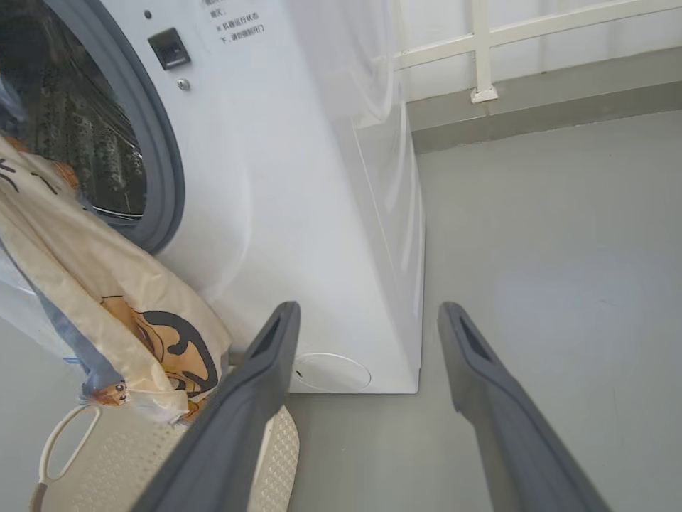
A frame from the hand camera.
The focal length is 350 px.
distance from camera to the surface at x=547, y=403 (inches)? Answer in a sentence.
The surface at x=547, y=403 appears at a camera distance of 16.6 inches.
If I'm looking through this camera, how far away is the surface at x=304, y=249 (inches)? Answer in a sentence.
The image puts the surface at x=304, y=249 at a depth of 12.4 inches.
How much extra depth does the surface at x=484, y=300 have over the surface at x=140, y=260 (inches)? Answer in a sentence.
The surface at x=484, y=300 is farther from the camera than the surface at x=140, y=260 by 9.0 inches.
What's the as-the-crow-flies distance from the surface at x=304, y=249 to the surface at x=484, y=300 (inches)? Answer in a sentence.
The straight-line distance between the surface at x=304, y=249 and the surface at x=484, y=300 is 14.6 inches.
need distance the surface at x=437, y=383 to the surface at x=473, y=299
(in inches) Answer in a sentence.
The real-world distance between the surface at x=437, y=383 and the surface at x=473, y=299 is approximately 6.2 inches.
